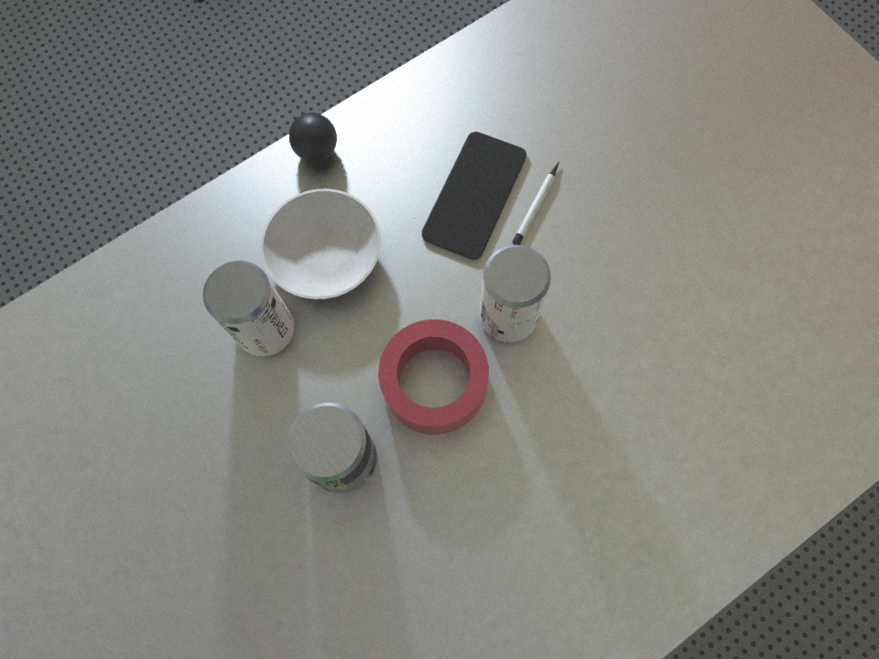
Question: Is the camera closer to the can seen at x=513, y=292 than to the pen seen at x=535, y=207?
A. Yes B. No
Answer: A

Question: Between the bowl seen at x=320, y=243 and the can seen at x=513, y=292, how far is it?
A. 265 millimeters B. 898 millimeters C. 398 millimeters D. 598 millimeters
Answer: A

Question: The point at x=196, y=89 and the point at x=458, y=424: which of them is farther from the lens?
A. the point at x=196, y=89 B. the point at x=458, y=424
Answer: A

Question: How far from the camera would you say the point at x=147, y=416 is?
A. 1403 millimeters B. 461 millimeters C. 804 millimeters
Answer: C

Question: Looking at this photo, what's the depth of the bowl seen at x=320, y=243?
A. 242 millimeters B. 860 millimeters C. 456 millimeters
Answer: B

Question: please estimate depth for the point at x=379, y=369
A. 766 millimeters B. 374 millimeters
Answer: A

